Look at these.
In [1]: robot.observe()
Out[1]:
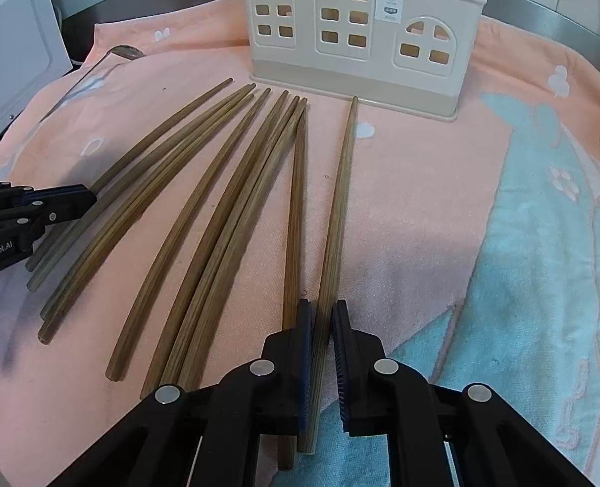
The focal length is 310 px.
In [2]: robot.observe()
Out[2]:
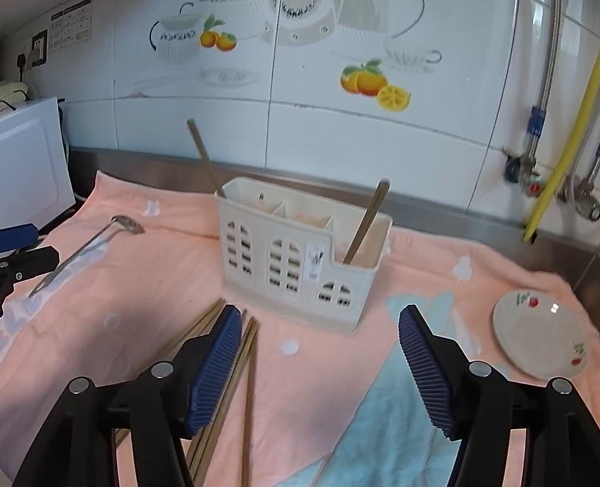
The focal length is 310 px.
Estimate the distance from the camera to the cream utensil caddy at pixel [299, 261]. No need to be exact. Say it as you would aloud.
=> Thirty-two centimetres
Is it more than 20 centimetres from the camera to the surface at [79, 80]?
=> Yes
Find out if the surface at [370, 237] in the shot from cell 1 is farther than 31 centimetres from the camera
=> No
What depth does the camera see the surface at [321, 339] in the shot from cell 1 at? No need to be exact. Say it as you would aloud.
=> Twelve centimetres
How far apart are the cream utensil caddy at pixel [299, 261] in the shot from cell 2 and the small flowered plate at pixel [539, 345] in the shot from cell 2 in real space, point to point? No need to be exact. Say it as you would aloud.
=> Thirty-seven centimetres
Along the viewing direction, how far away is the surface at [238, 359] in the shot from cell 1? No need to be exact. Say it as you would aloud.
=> Twelve centimetres
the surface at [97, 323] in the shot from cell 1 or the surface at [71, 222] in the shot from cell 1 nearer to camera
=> The surface at [97, 323] in the shot from cell 1
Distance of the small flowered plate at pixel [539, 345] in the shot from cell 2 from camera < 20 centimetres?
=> No
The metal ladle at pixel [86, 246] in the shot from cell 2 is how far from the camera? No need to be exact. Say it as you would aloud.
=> Forty-one centimetres
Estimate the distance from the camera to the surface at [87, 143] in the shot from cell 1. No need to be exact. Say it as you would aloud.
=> Twenty-two centimetres
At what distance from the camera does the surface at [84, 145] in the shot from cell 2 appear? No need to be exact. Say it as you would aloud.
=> Fifty-three centimetres
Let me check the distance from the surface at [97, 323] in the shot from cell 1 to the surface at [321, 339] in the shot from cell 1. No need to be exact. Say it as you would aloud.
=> Eleven centimetres
